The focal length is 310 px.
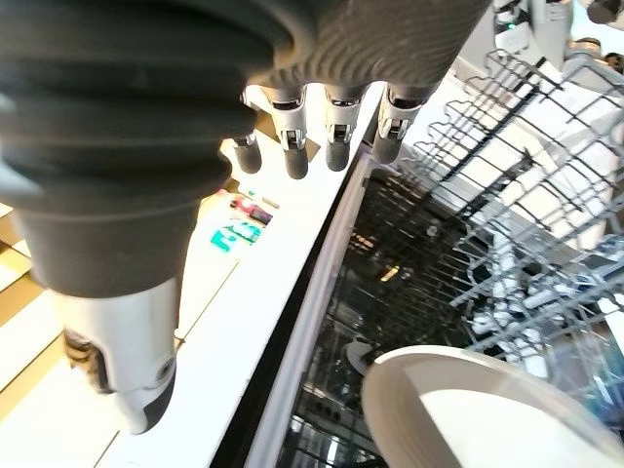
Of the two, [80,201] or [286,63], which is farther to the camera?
[286,63]

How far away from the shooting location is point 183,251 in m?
0.069

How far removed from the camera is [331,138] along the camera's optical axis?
0.563 ft

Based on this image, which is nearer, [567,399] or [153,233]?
[153,233]

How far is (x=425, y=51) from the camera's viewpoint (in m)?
0.075

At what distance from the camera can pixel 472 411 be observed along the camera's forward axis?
25.0 cm

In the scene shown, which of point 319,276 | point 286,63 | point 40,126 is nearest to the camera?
point 40,126

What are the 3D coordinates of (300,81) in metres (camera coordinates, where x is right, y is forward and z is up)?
(0.001, 0.083, 0.045)

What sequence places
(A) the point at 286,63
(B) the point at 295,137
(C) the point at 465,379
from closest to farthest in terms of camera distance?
1. (A) the point at 286,63
2. (B) the point at 295,137
3. (C) the point at 465,379

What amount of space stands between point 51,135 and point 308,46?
0.172ft

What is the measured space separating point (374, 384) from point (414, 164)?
1.605 ft

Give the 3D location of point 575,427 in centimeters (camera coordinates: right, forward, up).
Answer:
(17.7, 19.3, -11.4)

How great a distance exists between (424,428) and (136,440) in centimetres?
23.5

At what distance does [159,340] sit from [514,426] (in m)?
0.273

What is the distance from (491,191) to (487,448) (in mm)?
497

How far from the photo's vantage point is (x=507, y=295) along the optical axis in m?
0.403

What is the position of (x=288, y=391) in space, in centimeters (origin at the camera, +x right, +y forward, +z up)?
(-0.7, 23.2, -10.7)

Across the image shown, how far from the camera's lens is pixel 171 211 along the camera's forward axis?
0.060m

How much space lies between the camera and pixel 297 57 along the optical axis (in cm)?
7.0

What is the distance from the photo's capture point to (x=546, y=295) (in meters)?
0.351

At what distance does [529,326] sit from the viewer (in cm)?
32.2

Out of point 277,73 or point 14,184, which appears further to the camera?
point 277,73

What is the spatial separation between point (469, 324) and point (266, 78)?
460mm
